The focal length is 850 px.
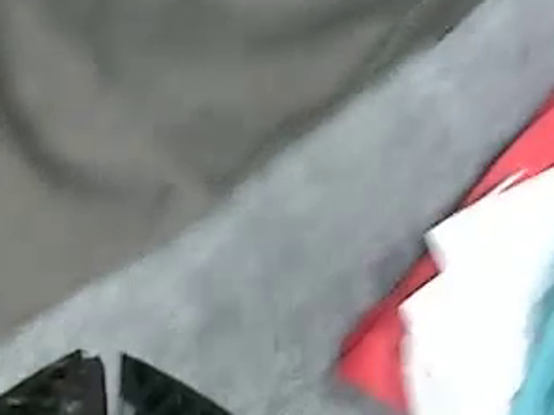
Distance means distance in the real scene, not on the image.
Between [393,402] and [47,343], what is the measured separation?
0.11 m

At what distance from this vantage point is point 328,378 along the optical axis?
0.28m

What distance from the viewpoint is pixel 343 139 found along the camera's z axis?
0.26 metres

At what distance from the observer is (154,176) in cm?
22.8

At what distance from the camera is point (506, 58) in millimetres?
279

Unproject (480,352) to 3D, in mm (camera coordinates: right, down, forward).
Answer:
(60, 43, 261)

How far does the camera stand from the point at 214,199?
239mm

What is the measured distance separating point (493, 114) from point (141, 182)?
0.395 ft

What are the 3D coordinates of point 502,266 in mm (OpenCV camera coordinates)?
(65, 17, 257)

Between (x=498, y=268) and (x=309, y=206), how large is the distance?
5.7 cm

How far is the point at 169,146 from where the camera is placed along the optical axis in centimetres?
22.8

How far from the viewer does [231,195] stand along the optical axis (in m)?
0.24

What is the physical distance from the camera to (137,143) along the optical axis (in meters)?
0.22

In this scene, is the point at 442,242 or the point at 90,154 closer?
the point at 90,154

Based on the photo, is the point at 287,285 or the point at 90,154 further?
the point at 287,285

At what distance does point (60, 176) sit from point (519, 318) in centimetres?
14.2

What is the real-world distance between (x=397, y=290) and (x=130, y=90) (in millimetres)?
108

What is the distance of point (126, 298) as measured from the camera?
9.20 inches

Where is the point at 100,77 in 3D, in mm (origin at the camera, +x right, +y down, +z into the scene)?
(-45, -33, 214)

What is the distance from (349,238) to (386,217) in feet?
0.05
